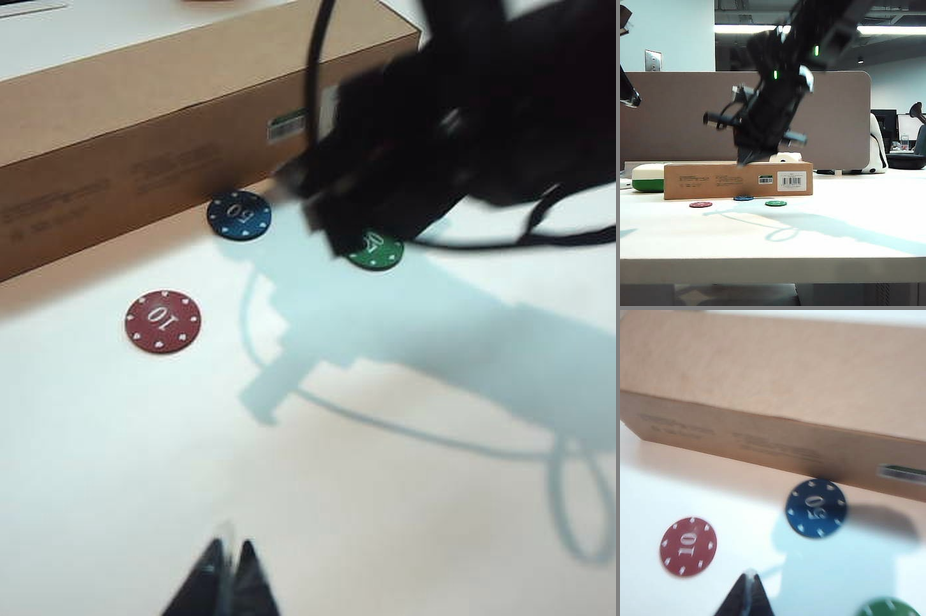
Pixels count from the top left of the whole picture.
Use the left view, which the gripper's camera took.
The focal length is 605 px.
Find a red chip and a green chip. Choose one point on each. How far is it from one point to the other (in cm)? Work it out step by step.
Red chip: pixel (163, 321), depth ≈ 31.0 cm
Green chip: pixel (377, 250), depth ≈ 35.0 cm
Offset in the image plane ≈ 12.2 cm
Depth offset = 35.0 − 31.0 = 4.0 cm
Distance = √(offset in the image plane² + depth offset²) = √(12.2² + 4.0²) = 12.8 cm
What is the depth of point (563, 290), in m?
0.35
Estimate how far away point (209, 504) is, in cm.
26.1
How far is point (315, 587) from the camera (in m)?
0.24
